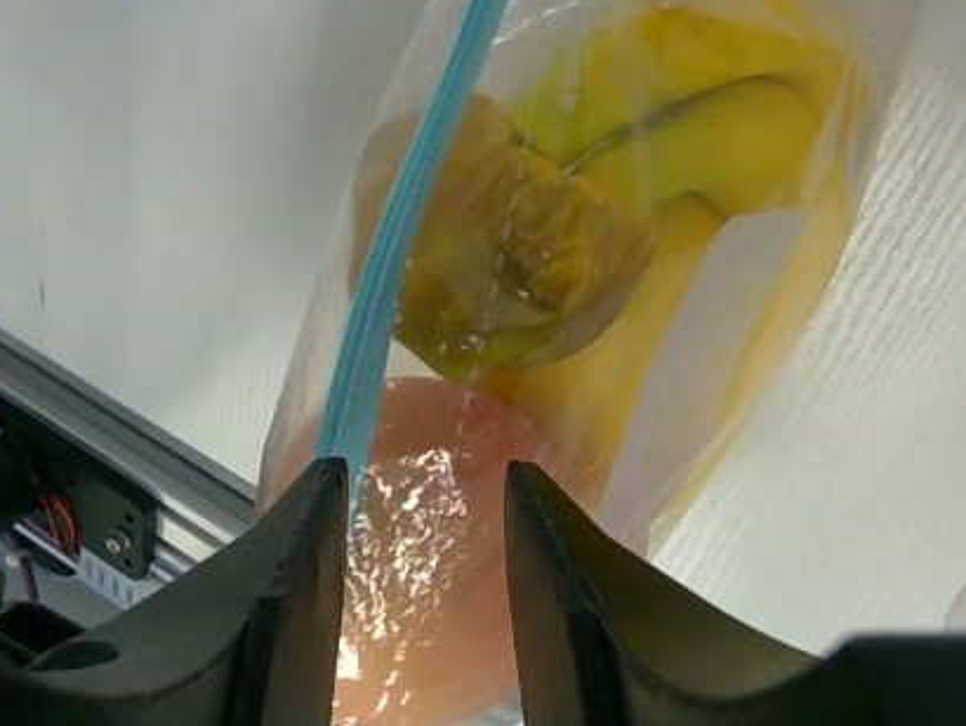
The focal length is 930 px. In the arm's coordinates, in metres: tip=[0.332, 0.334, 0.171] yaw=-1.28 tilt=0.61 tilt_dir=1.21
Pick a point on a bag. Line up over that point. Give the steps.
Bag: pixel (616, 166)
Going straight down, the gripper lands at: (498, 396)
Gap right in the image ≈ 0.008 m
Gap up in the image ≈ 0.035 m
Image right, in the arm's axes = (cos(yaw), sin(yaw)) = (cos(-1.28), sin(-1.28)) = (0.287, -0.958)
Image up, in the arm's axes = (-sin(yaw), cos(yaw)) = (0.958, 0.287)
Move = gap right × image right + gap up × image up = 0.008 × (0.287, -0.958) + 0.035 × (0.958, 0.287) = (0.036, 0.002) m
New position = tip + move = (0.332, 0.334) + (0.036, 0.002) = (0.368, 0.336) m
Distance to move = √(0.036² + 0.002²) = 0.036 m
Lined up already (within 0.02 m)? 0.036 ≥ 0.02, so no
